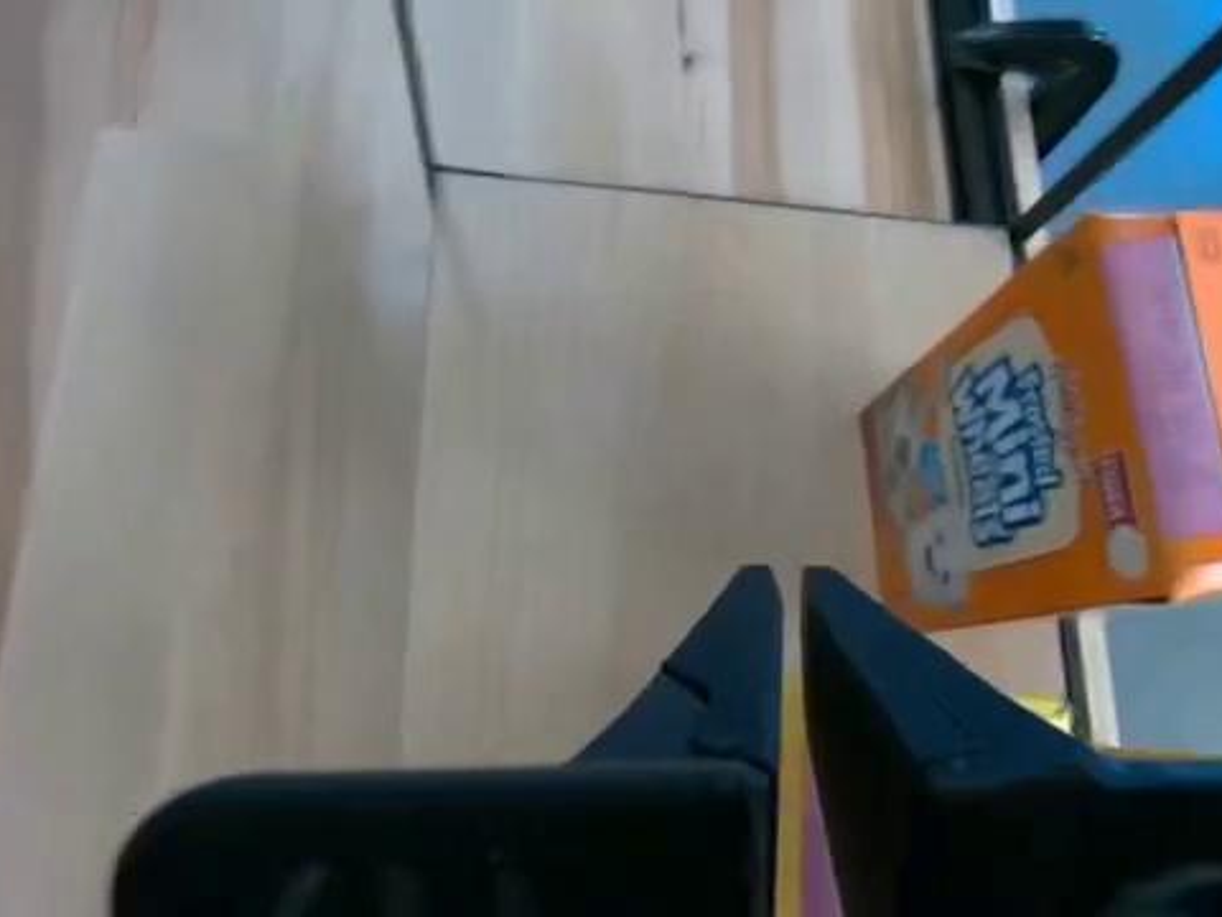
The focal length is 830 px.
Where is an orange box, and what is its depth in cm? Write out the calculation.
Pixel: (1106, 462)
Edges: (1081, 223), (1127, 603)
Span in pixels = √((1127 - 1081)² + (603 - 223)²) = 383 px
Real span ≈ 6.9 cm
Depth = focal length · real span / span in pixels = 830 · 6.9 / 383 = 15.0 cm
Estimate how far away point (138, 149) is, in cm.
27.6
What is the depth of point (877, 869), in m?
0.07
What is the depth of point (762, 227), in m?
0.27
